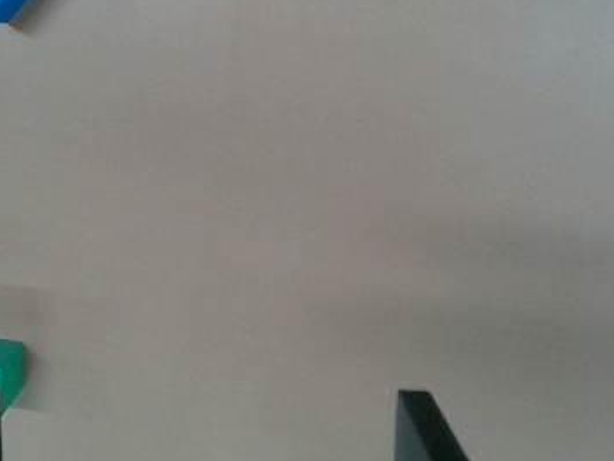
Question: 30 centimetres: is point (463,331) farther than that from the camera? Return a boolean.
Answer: true

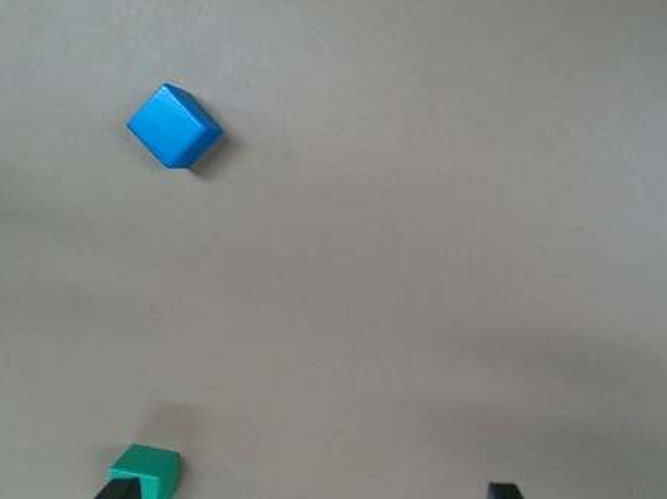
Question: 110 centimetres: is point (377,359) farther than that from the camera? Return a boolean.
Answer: false

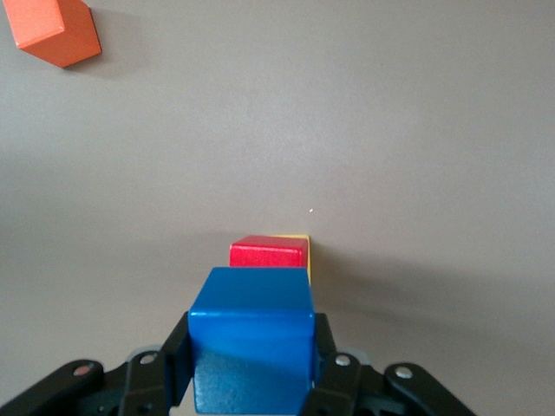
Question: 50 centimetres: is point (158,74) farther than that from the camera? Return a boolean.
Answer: false

